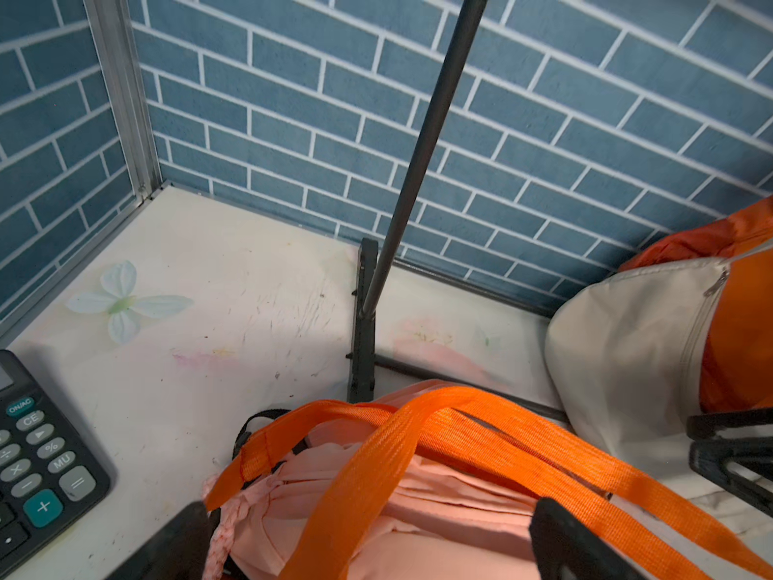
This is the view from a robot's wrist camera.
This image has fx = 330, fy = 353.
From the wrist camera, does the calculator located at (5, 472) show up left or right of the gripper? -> left
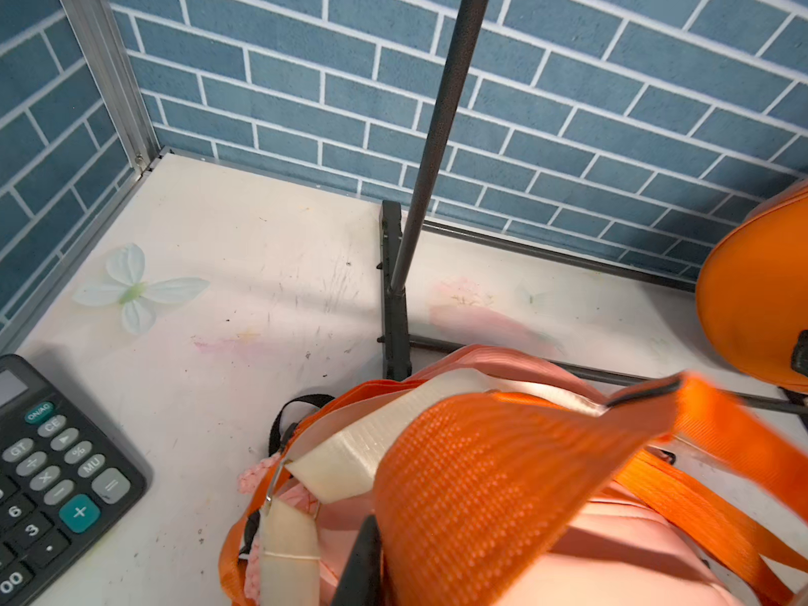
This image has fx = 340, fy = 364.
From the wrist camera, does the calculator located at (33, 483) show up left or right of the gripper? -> left
